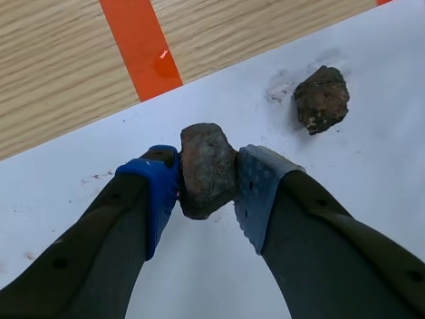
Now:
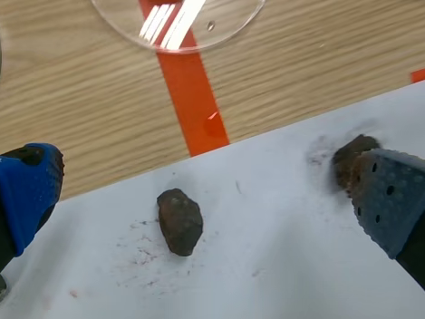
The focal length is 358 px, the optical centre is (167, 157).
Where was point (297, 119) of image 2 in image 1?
[255, 52]
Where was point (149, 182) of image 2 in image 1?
[98, 132]
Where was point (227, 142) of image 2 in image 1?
[181, 83]
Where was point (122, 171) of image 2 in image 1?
[67, 122]
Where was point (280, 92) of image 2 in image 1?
[235, 24]
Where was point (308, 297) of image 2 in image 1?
hidden
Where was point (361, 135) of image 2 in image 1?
[323, 66]
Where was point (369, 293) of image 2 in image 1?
hidden
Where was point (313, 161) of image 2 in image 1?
[273, 98]
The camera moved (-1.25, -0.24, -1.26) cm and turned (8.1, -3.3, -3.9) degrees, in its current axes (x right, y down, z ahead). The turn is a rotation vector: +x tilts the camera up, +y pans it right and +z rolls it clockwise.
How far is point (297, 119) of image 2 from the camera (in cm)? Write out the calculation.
Same point in image 1: (255, 52)
Lens distortion: small
Without the rotation = (255, 52) rotated by (-8.1, 3.3, 3.9) degrees = (279, 111)
Shift in x = 279 - 297 = -18 px
Pixels from centre = 279 - 167 = 112 px
Depth = (focal length · move right - pixels from centre · move ahead) / shift = (358 · (-1.25) - 112 · (-1.26)) / (-18) = (-447.5 - (-141.12)) / (-18) = -306.38 / (-18) = 17.0 cm
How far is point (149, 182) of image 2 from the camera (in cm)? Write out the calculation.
Same point in image 1: (98, 132)
Lens distortion: small
Without the rotation = (98, 132) rotated by (-8.1, 3.3, 3.9) degrees = (119, 179)
Shift in x = 119 - 149 = -30 px
Pixels from centre = 119 - 167 = -48 px
Depth = (focal length · move right - pixels from centre · move ahead) / shift = (358 · (-1.25) - (-48) · (-1.26)) / (-30) = (-447.5 - 60.48) / (-30) = -507.98 / (-30) = 16.9 cm
